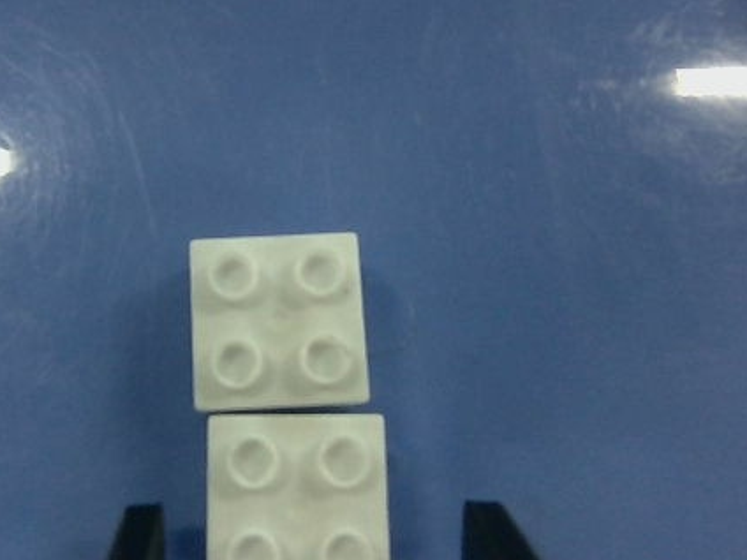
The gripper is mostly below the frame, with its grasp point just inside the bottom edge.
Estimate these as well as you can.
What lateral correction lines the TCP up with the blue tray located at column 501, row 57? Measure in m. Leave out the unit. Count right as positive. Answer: 0.044
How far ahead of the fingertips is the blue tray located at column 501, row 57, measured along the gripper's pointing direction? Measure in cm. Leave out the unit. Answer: 3.3
